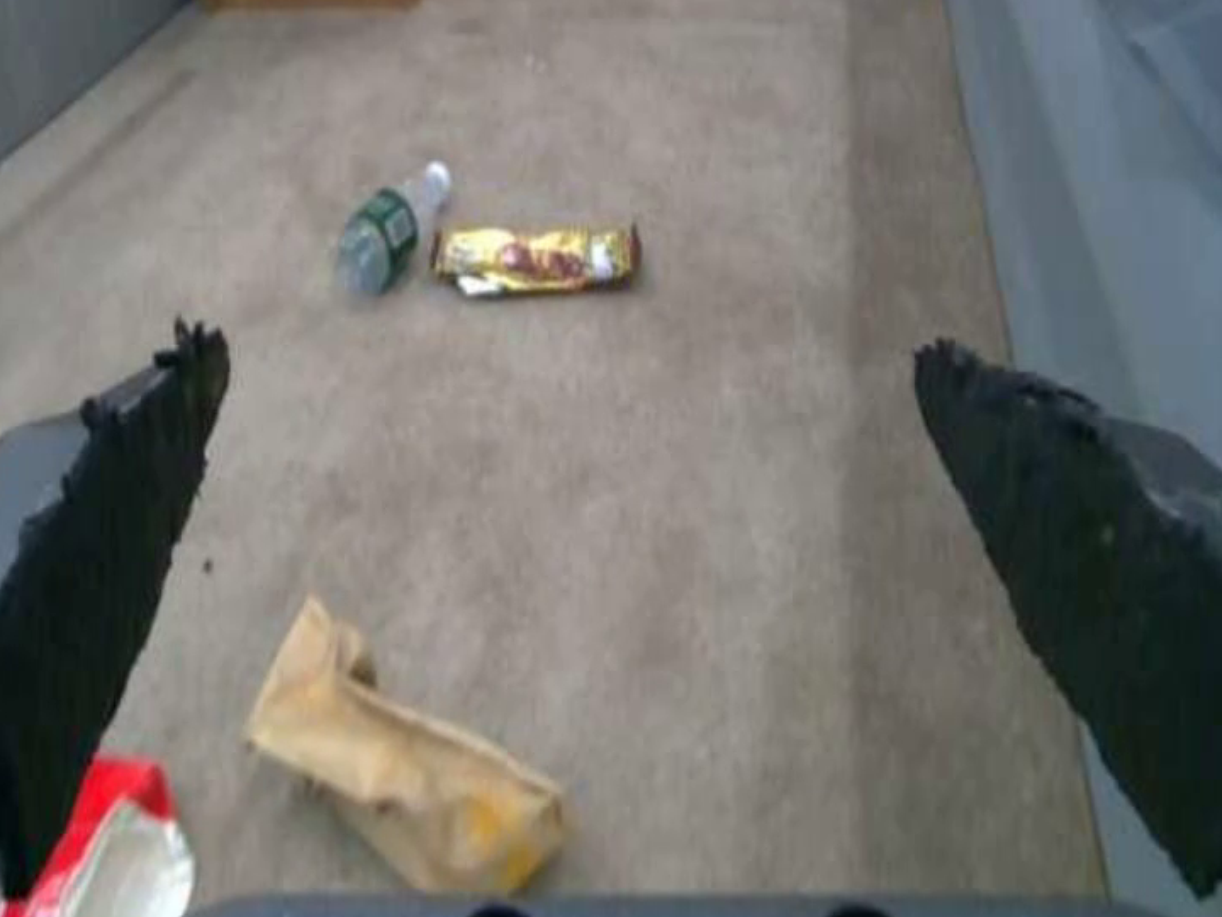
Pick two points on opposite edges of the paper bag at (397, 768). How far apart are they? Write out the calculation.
Real size ≈ 17.5 cm
Edge pixels: (268, 669), (534, 874)
Size in pixels = √((534 − 268)² + (874 − 669)²) = 336 px
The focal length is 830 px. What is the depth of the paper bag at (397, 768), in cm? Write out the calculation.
Depth = focal length × real size / size in pixels = 830 × 17.5 / 336 = 43.2 cm
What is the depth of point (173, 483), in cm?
10.7
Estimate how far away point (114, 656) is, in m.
0.092
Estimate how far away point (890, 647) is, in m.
0.527
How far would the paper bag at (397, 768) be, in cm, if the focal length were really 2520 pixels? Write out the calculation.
Depth = focal length × real size / size in pixels = 2520 × 17.5 / 336 = 131.2 cm
